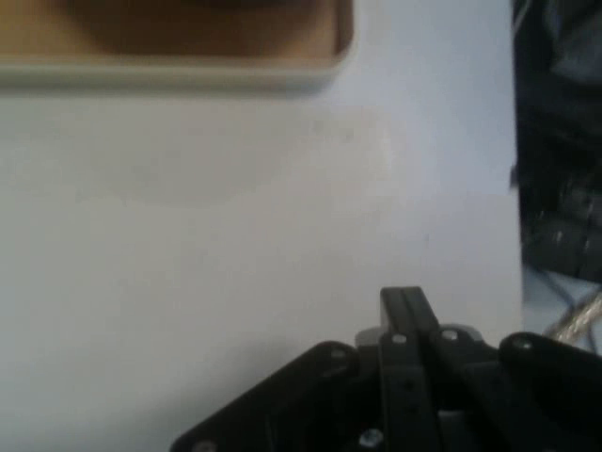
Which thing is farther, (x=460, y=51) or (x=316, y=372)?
(x=460, y=51)

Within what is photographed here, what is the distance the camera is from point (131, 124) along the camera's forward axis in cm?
28.4

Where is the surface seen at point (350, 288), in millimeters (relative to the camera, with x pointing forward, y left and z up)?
(294, -25, -33)

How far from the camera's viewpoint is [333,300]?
0.957 ft

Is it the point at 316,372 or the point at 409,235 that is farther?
the point at 409,235

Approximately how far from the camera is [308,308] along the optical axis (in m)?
0.290

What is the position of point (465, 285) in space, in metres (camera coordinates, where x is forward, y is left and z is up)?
(0.302, -0.086, -0.032)

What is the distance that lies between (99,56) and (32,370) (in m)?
0.156

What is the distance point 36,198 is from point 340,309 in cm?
15.9

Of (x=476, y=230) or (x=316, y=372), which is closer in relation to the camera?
(x=316, y=372)

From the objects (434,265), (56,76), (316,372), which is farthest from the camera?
(434,265)

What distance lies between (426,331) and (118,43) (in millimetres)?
223

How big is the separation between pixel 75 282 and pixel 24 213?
4.1 centimetres

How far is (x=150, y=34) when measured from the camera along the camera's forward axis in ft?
0.954

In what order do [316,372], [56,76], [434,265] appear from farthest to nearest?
1. [434,265]
2. [56,76]
3. [316,372]

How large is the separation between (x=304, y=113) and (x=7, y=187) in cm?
15.0

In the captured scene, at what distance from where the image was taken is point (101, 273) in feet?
0.907

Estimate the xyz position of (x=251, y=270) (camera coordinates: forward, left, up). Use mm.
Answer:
(287, 25, -23)

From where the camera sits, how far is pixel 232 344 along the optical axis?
0.282 m

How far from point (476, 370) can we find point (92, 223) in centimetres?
21.3

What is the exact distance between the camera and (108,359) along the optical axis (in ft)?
0.897

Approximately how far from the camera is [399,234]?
0.985 feet

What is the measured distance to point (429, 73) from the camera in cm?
31.1
